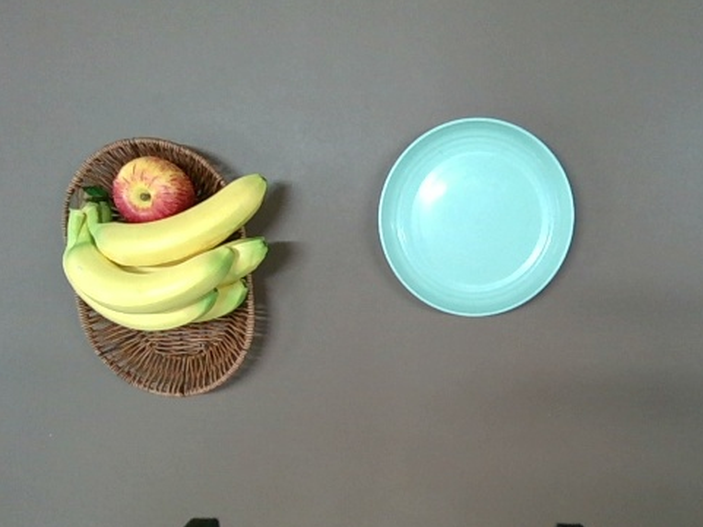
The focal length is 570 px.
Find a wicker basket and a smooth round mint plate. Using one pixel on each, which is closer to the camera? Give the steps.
Wicker basket: at (187, 361), depth: about 65.5 cm
Smooth round mint plate: at (475, 212), depth: about 59.3 cm
Depths: 59.3 < 65.5
Closer to the camera: smooth round mint plate
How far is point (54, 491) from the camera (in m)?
0.722
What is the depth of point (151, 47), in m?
0.588
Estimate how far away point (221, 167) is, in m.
0.610
